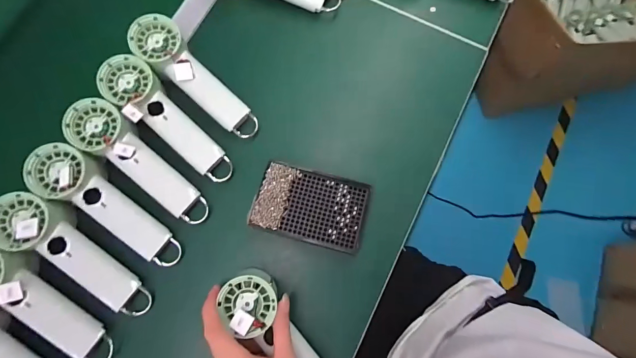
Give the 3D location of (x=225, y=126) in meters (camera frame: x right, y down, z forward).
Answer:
(-0.122, -0.069, 0.457)

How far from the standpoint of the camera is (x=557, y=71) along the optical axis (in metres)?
1.025

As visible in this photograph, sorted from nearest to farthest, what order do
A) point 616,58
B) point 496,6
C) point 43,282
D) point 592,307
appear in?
point 43,282, point 496,6, point 592,307, point 616,58

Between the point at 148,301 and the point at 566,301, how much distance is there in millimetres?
1162

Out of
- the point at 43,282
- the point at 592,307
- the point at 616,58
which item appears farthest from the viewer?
the point at 616,58

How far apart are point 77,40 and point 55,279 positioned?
1.354 feet

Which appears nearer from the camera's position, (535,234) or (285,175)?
(285,175)

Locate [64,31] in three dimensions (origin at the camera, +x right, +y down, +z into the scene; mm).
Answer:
(-414, -241, 565)

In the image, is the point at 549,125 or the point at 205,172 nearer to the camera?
the point at 205,172

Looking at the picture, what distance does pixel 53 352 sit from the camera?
0.385 m

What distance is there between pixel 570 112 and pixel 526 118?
0.218 m

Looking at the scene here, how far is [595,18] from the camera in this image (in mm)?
1176

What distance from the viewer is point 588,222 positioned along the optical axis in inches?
46.73

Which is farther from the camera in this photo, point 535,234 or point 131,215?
point 535,234

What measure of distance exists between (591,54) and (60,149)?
1507 mm

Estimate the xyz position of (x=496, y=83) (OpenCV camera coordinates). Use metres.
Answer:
(0.600, -0.323, 1.165)

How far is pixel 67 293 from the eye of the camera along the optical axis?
40.5cm

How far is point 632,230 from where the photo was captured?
1115 millimetres

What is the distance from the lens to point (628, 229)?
3.676ft

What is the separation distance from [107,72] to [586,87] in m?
1.492

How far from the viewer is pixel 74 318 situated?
39.6 cm

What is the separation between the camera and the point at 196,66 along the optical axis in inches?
17.98

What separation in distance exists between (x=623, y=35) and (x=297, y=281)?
1403 millimetres
